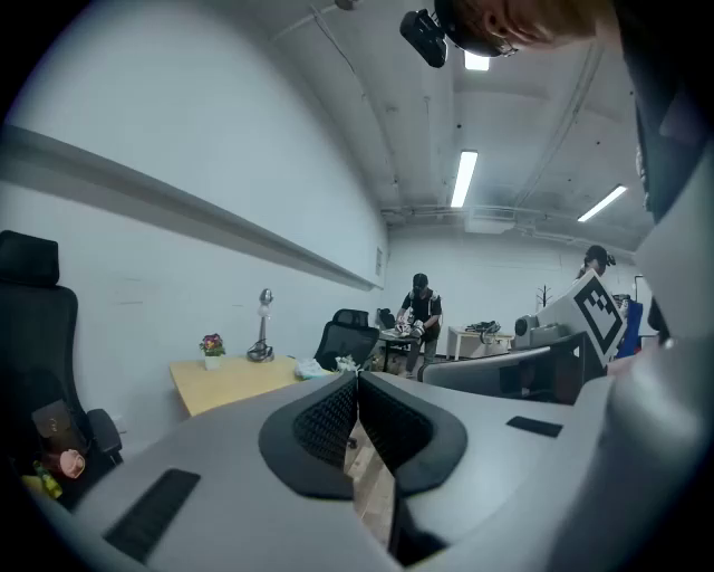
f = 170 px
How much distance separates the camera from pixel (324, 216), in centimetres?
Its depth is about 158.9 centimetres.
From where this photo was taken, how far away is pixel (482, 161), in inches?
About 72.2 inches.
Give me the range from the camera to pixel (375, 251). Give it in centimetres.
It's roughly 321.0 centimetres from the lens.
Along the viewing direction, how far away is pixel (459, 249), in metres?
It's about 3.537 metres away.
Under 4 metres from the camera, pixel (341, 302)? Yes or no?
Yes.
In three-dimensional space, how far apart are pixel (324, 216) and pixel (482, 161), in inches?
Around 100.1 inches.
